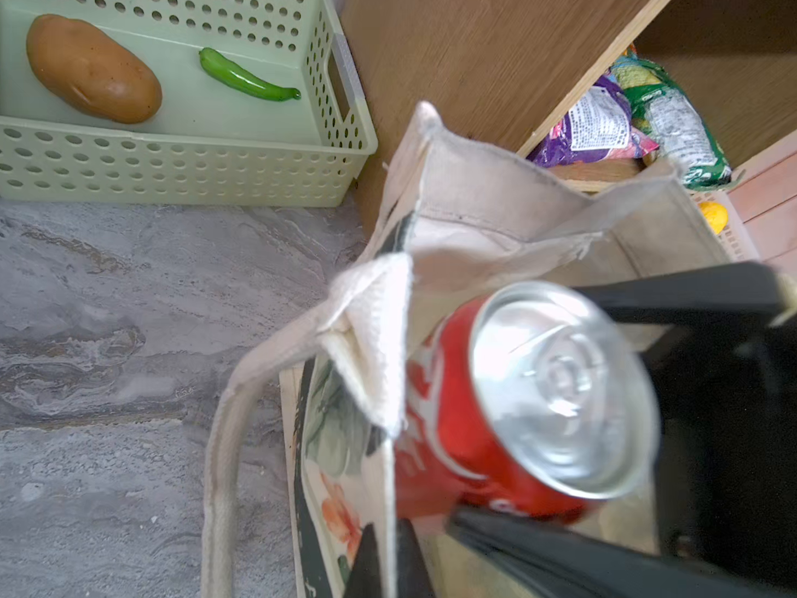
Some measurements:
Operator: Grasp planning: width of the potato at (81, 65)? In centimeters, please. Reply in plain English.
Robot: The real width of the potato at (81, 65) is roughly 5.9 centimeters.
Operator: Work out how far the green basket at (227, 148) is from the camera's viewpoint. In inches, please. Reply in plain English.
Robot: The distance between the lens and the green basket at (227, 148) is 10.9 inches.
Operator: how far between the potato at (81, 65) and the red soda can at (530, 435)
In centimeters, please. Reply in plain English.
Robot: From the potato at (81, 65) to the red soda can at (530, 435) it is 39.5 centimeters.
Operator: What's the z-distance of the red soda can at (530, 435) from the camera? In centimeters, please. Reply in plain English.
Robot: The estimated depth of the red soda can at (530, 435) from the camera is 8.4 centimeters.
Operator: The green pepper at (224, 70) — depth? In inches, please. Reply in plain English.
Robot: The green pepper at (224, 70) appears at a camera distance of 14.5 inches.
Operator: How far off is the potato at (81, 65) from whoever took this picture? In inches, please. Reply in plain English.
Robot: From the lens, the potato at (81, 65) is about 11.1 inches away.
